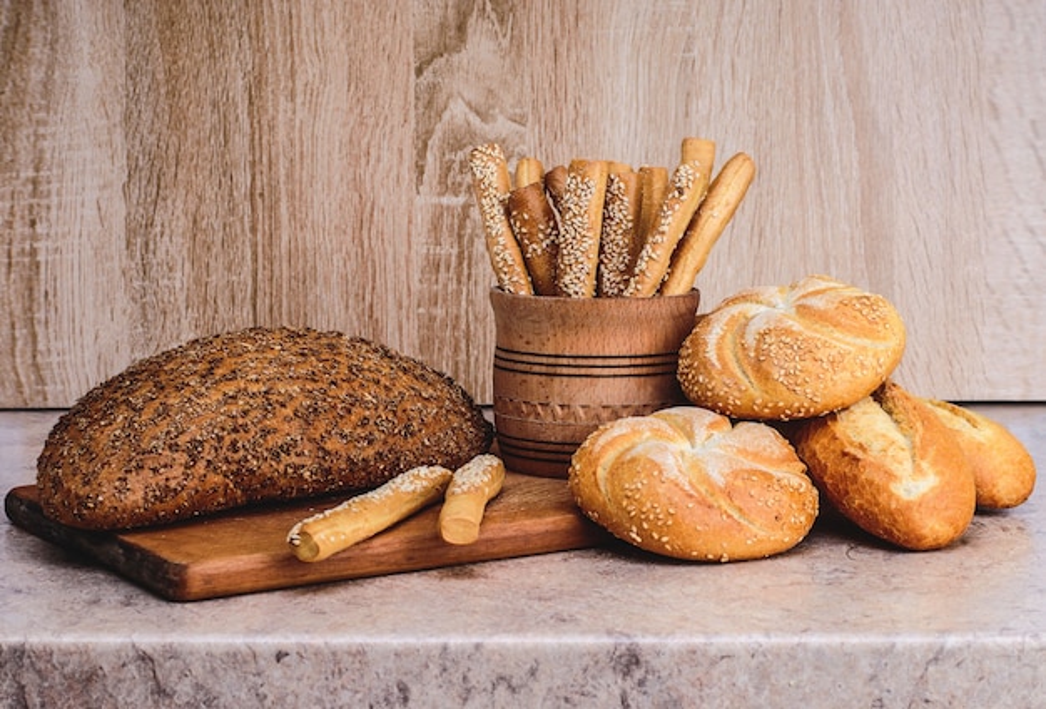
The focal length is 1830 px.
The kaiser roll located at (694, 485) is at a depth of 754 mm.
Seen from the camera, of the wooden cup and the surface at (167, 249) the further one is the surface at (167, 249).
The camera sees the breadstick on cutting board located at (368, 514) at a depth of 754 mm.
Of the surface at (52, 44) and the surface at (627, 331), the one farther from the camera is the surface at (52, 44).
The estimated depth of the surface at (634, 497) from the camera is 756 mm.
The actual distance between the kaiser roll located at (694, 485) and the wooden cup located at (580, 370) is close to 119 mm.
